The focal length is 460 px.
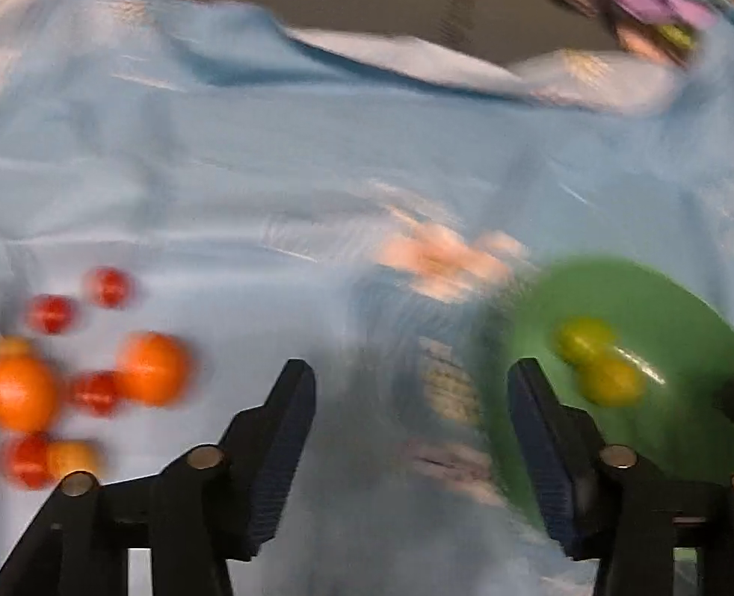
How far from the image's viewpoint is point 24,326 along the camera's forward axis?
23.7cm

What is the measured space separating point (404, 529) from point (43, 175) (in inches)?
15.01

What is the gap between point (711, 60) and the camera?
0.44 metres

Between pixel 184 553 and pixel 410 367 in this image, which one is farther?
pixel 410 367

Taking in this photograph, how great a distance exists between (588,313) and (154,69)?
1.633 ft

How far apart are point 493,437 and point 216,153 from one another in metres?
0.32

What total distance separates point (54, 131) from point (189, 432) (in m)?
0.32

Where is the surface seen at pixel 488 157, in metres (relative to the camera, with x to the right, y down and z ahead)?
(0.123, -0.143, 0.444)

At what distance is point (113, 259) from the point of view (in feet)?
0.88

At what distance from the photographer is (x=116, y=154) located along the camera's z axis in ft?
1.02

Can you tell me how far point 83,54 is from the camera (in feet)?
1.23

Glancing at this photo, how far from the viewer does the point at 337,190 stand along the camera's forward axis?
0.37 m

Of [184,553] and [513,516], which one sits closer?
[184,553]

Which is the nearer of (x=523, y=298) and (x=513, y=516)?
(x=513, y=516)

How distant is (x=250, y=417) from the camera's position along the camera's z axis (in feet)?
0.30

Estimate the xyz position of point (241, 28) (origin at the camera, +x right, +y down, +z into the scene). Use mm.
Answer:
(-139, -277, 411)

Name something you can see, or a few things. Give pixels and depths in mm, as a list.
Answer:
- bowl (680, 336): 275 mm

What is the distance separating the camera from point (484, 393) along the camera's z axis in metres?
0.25
